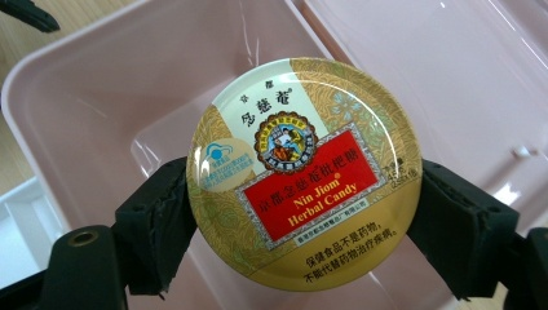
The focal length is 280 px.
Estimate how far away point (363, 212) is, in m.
0.077
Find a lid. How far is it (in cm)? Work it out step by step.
Position in the image: (305, 171)
Edge pixels: (188, 174), (420, 174)
Size in the image = 420 - 188 = 232 px
True size ≈ 6.5 cm
Depth = focal length * true size / size in the image = 280 * 6.5 / 232 = 7.8 cm
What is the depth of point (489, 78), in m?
0.287
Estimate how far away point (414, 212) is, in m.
0.078
